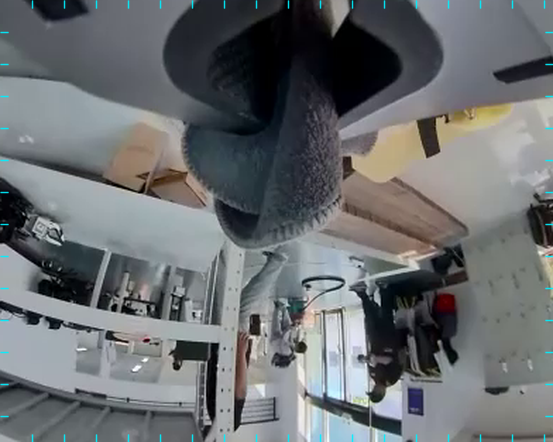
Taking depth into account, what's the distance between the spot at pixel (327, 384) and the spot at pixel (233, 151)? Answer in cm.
604
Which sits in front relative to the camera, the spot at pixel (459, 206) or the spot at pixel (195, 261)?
spot at pixel (195, 261)
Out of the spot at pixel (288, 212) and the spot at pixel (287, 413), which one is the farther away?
spot at pixel (287, 413)
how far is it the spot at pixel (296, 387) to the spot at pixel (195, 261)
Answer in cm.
589
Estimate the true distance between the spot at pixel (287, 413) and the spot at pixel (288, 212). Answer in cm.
731
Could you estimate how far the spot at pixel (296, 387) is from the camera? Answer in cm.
486
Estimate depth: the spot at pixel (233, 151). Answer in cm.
9
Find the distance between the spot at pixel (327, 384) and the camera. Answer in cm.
433
